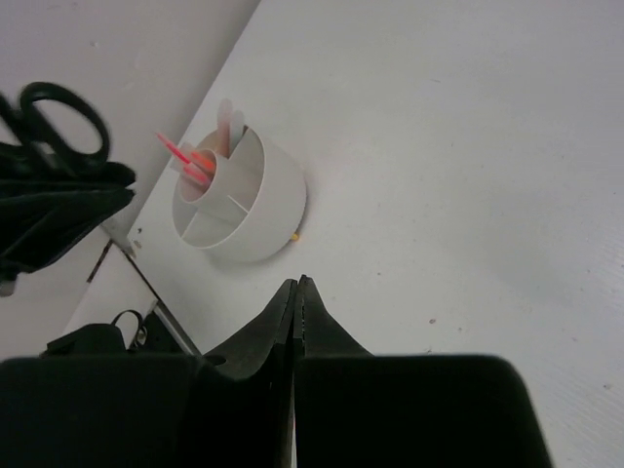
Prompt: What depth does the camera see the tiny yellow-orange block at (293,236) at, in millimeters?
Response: Approx. 449 millimeters

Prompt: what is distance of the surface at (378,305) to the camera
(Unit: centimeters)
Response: Approx. 37.5 centimeters

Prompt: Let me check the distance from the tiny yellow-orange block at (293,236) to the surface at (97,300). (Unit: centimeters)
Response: Approx. 43.4 centimeters

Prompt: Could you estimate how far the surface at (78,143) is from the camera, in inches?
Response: Approx. 23.0 inches

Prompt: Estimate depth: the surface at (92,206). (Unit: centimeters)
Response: Approx. 21.5 centimeters

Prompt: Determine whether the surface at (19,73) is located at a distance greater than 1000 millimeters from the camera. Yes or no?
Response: No

